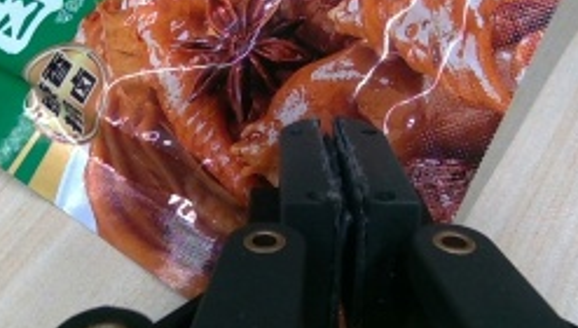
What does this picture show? It shows my black gripper over a glossy food packet lying on a light wood-grained surface.
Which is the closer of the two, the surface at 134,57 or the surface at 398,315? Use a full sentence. Of the surface at 134,57 and the surface at 398,315, nearest the camera position is the surface at 398,315.
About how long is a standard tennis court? A standard tennis court is about 23.8 metres long.
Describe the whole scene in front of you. A shiny food packet lies on a pale, wood-grained surface, printed with glossy reddish-brown food and a star anise, with a green area and a gold round emblem at the left. My black gripper reaches in from the bottom, with its two fingers close together over the packet.
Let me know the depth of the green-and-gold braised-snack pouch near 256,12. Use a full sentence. The distance from the camera to the green-and-gold braised-snack pouch near 256,12 is 117 millimeters.
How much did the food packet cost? I can't tell from the photo.
